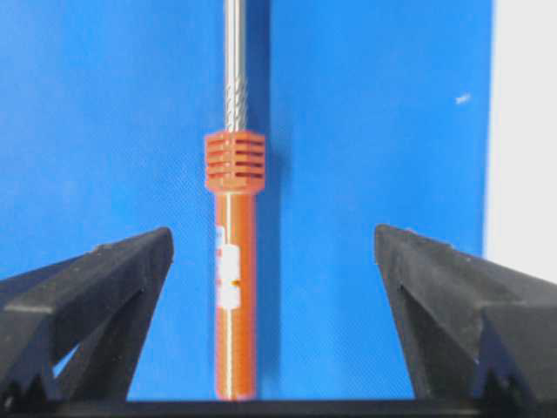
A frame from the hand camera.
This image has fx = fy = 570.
Checking: how far is point x=290, y=155 from my camera right now, in millimeters? Roughly is fine. Format: JSON
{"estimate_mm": 235}
Estimate how far from the lens the orange handle at x=236, y=287 is. Measure in millimeters. Roughly is fine. Format: JSON
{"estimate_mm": 212}
I'm wondering how far point x=205, y=333 is from the orange handle at x=236, y=287. Measure in millimeters. Roughly is fine. Format: JSON
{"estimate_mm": 32}
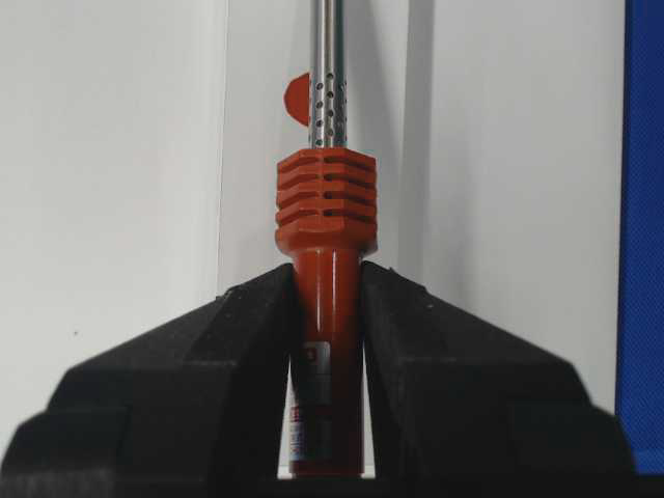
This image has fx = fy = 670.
Checking: how far is point x=661, y=216 from my camera right now, in millimeters? Roughly is fine. Format: JSON
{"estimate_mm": 232}
Estimate how far from the lens point x=117, y=113 is. Measure in millimeters. Roughly is fine. Format: JSON
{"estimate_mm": 210}
I'm wondering how far point x=596, y=293 is from point x=661, y=216. Measure in millimeters. Roughly is fine. Format: JSON
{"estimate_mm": 37}
